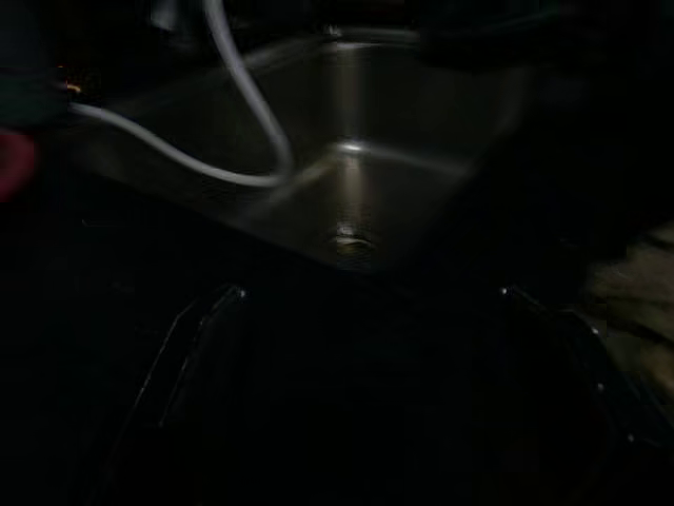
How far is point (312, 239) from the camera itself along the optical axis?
0.623 metres

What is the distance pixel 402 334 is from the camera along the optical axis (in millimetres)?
160

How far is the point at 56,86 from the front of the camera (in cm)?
38.6

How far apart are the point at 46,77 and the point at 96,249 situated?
25.3 centimetres

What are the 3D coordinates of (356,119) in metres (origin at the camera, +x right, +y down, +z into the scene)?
(0.022, -0.218, 0.739)

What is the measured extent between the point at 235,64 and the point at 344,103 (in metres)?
0.336

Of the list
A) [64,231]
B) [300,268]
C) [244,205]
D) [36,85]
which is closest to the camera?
[300,268]

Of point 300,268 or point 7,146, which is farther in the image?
point 7,146

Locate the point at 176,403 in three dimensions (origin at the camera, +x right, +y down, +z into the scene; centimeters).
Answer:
(-2.6, 2.5, 6.7)

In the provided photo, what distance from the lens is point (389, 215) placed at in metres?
0.666

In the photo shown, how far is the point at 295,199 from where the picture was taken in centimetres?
68.9

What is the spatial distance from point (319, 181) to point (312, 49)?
209 millimetres

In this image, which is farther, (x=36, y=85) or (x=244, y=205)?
(x=244, y=205)

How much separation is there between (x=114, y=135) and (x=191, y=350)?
45.0cm

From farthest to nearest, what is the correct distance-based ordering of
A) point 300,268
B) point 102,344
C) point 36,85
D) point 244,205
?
point 244,205 > point 36,85 > point 300,268 > point 102,344

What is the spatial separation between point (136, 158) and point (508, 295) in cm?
46.6

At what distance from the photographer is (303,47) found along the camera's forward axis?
669 millimetres

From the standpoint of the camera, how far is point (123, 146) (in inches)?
17.99

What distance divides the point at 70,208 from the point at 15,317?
0.095 meters

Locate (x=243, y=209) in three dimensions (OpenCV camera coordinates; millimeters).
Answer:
(-146, -54, 626)

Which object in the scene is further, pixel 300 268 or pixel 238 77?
pixel 238 77

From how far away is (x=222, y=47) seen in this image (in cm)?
41.5

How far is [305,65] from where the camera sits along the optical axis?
2.189 feet
